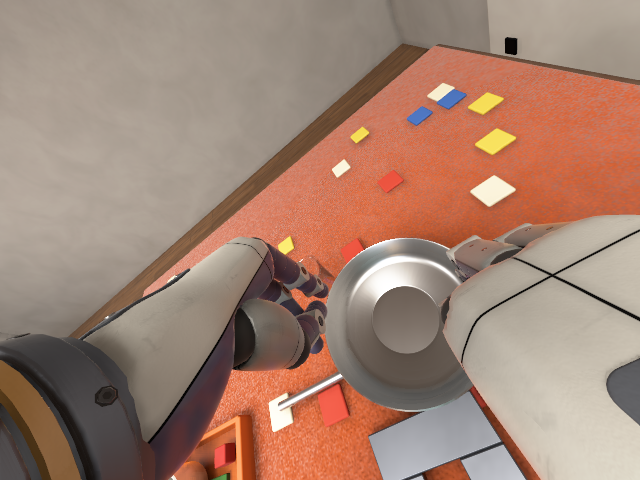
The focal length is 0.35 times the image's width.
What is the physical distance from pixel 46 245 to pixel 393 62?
14.148 ft

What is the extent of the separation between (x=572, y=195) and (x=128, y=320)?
21.16 inches

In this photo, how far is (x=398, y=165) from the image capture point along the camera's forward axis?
599mm

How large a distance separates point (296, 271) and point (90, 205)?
3.541 metres

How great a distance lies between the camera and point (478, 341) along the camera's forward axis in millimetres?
61

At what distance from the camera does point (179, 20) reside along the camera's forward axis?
189.9cm

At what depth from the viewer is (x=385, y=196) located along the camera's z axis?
57.4 cm

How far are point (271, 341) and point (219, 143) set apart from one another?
2911mm

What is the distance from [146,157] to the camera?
2.481 m

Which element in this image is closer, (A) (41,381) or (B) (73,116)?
(A) (41,381)

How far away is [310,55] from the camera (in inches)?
90.09

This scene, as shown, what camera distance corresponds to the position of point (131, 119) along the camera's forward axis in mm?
2235

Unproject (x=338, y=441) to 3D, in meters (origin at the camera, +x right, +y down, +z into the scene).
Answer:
(0.029, 0.319, 0.382)

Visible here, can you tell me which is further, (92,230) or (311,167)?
(92,230)

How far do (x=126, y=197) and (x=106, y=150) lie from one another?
535mm

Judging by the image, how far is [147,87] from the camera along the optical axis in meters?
2.115

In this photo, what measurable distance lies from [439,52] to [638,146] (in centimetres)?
58.3

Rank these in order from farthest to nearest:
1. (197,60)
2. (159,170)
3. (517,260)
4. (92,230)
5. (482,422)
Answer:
(92,230) > (159,170) > (197,60) > (482,422) > (517,260)

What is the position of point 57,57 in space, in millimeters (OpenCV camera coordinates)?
(-2013, -1399, 1850)

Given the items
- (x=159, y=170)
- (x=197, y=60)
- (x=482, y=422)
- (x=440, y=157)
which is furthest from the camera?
(x=159, y=170)

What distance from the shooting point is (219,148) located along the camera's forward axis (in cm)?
262.0

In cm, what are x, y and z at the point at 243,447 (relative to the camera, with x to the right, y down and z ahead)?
(-13.9, 37.6, 43.8)

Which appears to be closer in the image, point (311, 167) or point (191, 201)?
point (311, 167)
